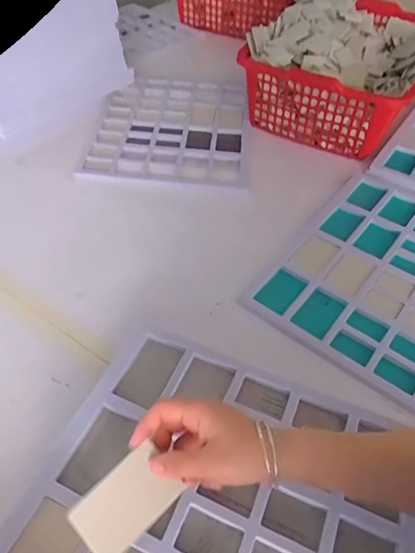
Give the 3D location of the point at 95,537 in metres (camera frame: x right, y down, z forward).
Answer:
(-0.092, 0.213, 0.367)

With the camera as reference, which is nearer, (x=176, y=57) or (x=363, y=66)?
(x=363, y=66)

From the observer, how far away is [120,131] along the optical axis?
0.946m

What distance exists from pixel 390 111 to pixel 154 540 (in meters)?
0.789

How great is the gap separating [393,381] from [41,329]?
0.489 metres

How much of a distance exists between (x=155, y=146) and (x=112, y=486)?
698 millimetres

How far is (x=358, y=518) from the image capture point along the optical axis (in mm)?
429

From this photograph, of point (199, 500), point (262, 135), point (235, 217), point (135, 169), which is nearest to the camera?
point (199, 500)

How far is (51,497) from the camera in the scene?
0.428m

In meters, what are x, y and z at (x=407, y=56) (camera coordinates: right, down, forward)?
(0.442, -0.487, 0.996)

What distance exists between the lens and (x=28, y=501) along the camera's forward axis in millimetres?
426

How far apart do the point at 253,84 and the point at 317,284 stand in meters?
0.464

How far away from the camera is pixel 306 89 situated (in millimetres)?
855

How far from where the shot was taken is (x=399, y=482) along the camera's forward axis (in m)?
0.368

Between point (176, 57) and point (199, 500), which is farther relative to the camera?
point (176, 57)

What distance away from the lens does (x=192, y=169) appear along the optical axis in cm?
90.5

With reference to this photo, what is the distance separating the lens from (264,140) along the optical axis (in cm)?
97.9

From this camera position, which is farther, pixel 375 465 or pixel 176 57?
pixel 176 57

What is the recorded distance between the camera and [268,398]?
20.45 inches

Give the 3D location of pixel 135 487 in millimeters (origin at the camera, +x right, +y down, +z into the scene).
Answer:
(-62, 182, 387)

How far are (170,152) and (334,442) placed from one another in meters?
0.687

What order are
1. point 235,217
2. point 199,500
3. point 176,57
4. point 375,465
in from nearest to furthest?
point 375,465 < point 199,500 < point 235,217 < point 176,57

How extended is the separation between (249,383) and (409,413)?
0.211 meters
